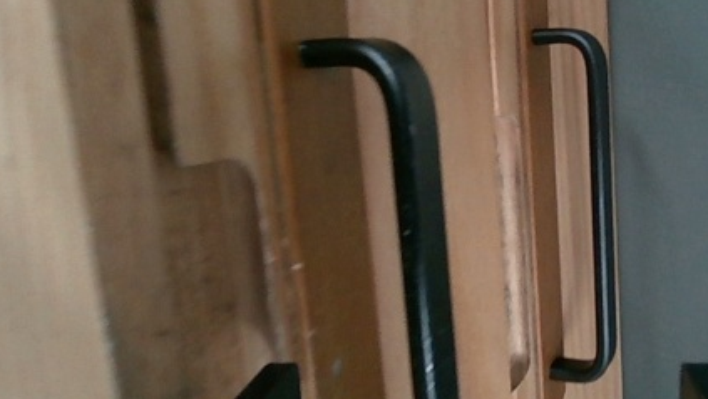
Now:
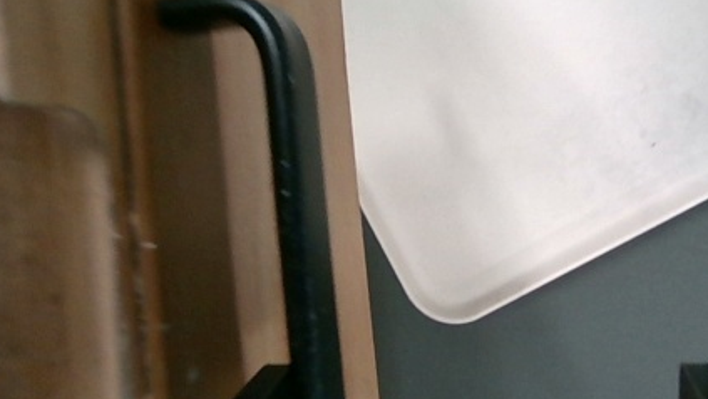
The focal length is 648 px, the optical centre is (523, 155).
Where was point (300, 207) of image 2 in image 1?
moved
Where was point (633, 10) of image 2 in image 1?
out of view
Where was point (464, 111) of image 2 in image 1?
out of view
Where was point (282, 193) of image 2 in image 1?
moved
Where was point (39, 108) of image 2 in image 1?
moved
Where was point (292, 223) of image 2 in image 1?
moved
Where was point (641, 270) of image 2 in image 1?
out of view
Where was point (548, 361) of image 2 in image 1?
out of view
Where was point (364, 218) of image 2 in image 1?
out of view
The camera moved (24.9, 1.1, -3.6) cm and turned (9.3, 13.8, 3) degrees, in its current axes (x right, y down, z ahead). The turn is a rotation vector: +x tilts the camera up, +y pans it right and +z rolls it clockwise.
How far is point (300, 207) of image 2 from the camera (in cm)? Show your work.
Match in image 1: it moved, so can't triangulate
Estimated depth ≈ 14.0 cm
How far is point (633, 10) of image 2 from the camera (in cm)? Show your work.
Match in image 1: out of view, so can't triangulate
Estimated depth ≈ 38.4 cm
